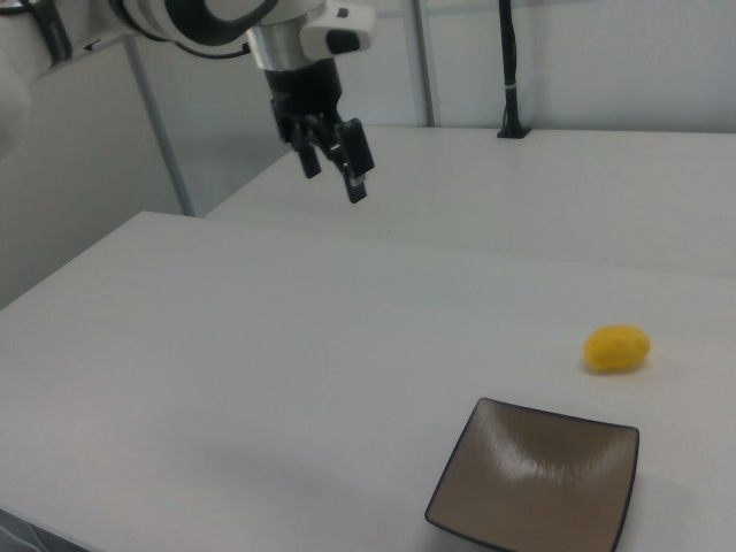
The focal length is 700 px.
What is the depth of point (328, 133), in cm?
74.9
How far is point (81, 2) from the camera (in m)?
0.63
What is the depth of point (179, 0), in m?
0.58
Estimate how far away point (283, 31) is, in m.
0.67
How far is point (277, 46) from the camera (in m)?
0.68
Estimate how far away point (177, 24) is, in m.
0.59
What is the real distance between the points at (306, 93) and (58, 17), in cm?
23.7
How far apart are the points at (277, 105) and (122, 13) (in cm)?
17.6
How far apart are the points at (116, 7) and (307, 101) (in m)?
0.20
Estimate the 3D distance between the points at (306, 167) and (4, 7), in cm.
36.5
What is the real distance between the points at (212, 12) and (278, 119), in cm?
24.1
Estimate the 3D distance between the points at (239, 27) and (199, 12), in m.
0.04
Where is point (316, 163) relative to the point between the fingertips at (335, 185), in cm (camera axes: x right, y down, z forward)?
-2.4, -3.0, 2.4
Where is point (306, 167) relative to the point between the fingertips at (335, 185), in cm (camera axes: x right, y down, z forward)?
-3.6, -2.5, 1.7
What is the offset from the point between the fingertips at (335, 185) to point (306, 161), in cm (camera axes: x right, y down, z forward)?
-3.6, -3.1, 1.3
